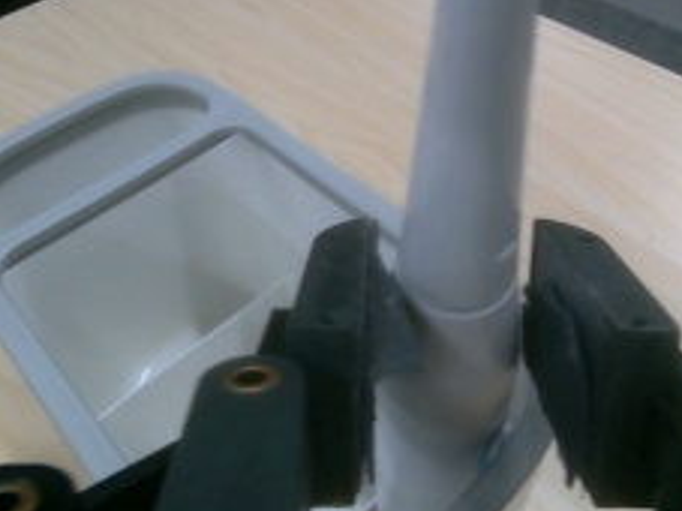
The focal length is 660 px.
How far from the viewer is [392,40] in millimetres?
385

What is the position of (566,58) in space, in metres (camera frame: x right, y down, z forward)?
(0.129, -0.112, 0.359)

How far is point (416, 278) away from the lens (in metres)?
0.087

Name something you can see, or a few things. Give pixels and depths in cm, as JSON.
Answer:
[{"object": "grey holder", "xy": [79, 241], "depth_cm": 16.4}]

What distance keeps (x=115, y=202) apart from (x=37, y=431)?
124mm

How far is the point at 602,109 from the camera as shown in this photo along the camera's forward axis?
328mm

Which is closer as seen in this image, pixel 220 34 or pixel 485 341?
pixel 485 341

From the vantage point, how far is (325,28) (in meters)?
0.400

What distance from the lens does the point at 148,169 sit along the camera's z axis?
0.540 ft

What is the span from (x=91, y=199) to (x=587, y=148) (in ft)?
0.782

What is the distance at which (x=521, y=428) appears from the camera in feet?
0.296

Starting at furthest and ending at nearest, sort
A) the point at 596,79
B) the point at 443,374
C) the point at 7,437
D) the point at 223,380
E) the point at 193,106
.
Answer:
the point at 596,79, the point at 7,437, the point at 193,106, the point at 443,374, the point at 223,380

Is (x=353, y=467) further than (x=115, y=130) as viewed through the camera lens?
No

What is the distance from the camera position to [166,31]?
16.23 inches

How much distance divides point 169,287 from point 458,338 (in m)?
0.146

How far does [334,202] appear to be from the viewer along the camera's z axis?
15.9cm

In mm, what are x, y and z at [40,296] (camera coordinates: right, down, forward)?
(-70, 9, 160)
